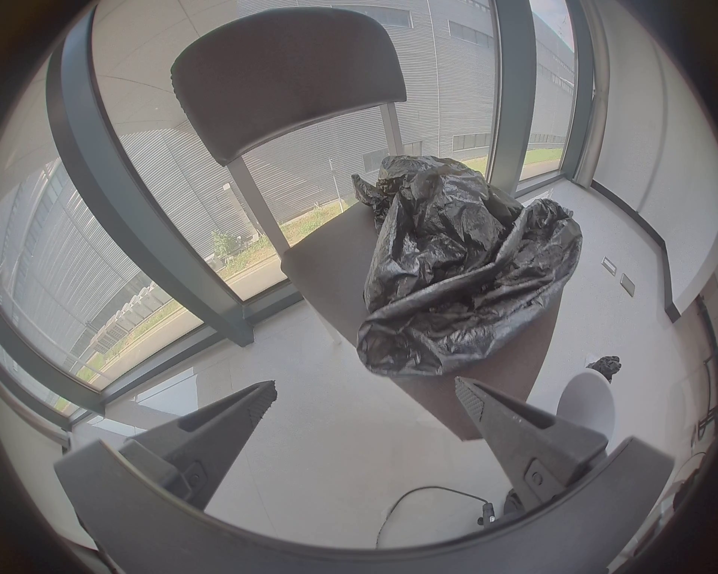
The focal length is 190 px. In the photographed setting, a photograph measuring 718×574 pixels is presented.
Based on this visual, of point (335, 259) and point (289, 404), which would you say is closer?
point (335, 259)

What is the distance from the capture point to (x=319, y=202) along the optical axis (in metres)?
0.605

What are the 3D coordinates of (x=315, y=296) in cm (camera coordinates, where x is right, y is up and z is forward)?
(-5.7, -1.1, 24.8)

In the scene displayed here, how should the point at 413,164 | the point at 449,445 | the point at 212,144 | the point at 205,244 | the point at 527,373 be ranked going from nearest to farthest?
the point at 527,373 < the point at 212,144 < the point at 413,164 < the point at 449,445 < the point at 205,244

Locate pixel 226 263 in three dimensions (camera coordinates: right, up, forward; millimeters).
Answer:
(-482, 89, 618)

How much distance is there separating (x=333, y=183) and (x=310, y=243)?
0.383m

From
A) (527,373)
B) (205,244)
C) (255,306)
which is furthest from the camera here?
(255,306)

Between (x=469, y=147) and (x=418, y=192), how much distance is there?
0.871 meters

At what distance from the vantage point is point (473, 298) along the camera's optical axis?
170 mm

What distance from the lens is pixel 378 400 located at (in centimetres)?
51.9

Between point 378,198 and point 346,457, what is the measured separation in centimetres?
63.4

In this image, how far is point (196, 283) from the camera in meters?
0.482

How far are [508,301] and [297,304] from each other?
749 millimetres

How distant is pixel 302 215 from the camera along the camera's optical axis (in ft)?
2.002

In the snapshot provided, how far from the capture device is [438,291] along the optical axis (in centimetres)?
16.0

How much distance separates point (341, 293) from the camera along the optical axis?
9.07 inches

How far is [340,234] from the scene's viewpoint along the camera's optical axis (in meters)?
0.303

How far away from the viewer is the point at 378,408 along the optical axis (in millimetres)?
503

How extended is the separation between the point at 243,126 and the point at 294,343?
652 millimetres

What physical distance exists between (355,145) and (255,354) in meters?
0.817

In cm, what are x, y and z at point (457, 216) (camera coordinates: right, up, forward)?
(10.9, 7.9, 19.2)

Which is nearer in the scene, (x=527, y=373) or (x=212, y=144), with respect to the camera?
(x=527, y=373)

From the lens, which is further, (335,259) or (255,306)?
(255,306)
